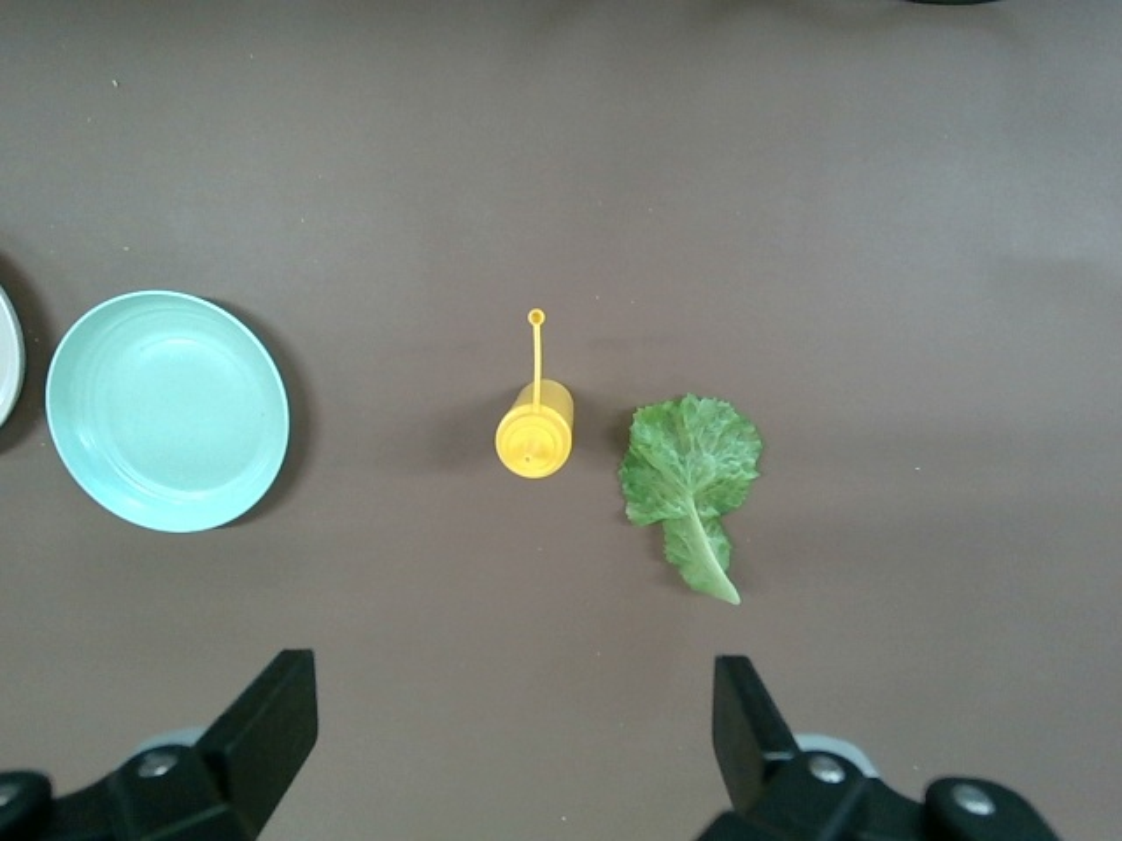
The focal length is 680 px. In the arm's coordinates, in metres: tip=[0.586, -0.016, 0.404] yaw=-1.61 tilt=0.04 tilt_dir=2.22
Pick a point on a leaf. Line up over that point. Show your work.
Leaf: at (688, 472)
Where the gripper would land: (556, 461)
Error right in the image ~ 0.102 m
Error up in the image ~ -0.035 m
Image right, in the arm's axes = (cos(yaw), sin(yaw)) = (cos(-1.61), sin(-1.61)) = (-0.039, -0.999)
Image up, in the arm's axes = (-sin(yaw), cos(yaw)) = (0.999, -0.039)
Move = error right * image right + error up * image up = 0.102 * (-0.039, -0.999) + (-0.035) * (0.999, -0.039) = (-0.039, -0.101) m
Goal = tip + move = (0.586, -0.016) + (-0.039, -0.101) = (0.547, -0.117) m
Distance to move = sqrt((-0.039)**2 + (-0.101)**2) = 0.108 m
Lined up to begin with (within 0.02 m)? 0.108 >= 0.02, so no
